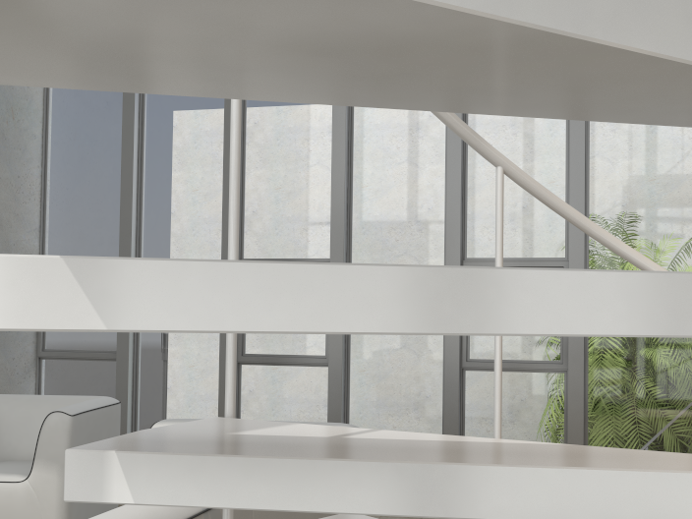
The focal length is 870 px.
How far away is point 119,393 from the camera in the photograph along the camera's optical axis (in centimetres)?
725

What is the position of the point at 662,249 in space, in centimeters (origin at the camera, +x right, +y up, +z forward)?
(230, 8, 623)

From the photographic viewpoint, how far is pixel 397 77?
0.68 meters

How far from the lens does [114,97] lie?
24.9ft

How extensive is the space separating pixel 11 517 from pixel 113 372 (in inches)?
129

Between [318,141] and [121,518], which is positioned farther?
[318,141]

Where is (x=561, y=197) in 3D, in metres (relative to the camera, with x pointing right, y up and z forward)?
(1.61, 0.47, 6.46)

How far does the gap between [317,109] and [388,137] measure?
64cm

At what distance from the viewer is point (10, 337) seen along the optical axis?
7254 mm

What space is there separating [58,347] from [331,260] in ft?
8.42

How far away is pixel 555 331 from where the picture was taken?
29.7 inches

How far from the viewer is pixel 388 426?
22.0ft

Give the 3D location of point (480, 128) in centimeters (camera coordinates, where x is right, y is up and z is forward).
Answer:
(103, 100, 667)

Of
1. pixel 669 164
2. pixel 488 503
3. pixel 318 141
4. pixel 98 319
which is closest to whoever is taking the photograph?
pixel 98 319

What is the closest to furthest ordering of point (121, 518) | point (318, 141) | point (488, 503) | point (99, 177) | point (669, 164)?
point (488, 503) → point (121, 518) → point (669, 164) → point (318, 141) → point (99, 177)

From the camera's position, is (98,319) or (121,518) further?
(121,518)

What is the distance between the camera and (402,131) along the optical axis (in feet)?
22.4

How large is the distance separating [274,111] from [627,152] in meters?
2.80

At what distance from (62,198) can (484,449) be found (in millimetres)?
7161

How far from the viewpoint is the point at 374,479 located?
939 mm

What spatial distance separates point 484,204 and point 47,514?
151 inches

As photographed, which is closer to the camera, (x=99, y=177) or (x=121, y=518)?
(x=121, y=518)

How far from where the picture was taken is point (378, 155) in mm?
6881
